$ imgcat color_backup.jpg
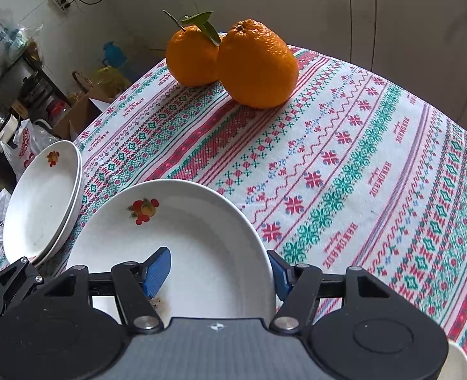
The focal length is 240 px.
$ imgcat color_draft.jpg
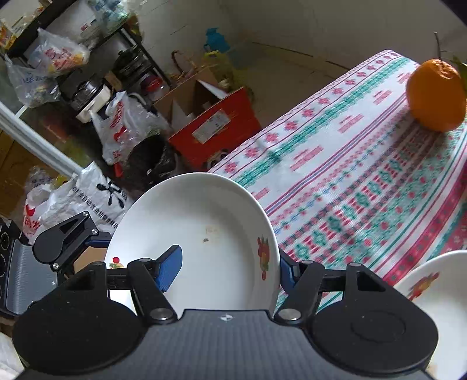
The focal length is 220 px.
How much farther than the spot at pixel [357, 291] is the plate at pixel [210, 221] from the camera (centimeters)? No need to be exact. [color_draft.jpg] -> about 11 cm
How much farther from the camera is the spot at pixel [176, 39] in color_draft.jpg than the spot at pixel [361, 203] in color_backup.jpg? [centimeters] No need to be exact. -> 100 cm
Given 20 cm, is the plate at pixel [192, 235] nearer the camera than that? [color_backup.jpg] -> yes
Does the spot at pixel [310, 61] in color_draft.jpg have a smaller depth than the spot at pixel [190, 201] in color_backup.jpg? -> no
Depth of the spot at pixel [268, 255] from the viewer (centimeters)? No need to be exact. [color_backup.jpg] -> about 12 cm
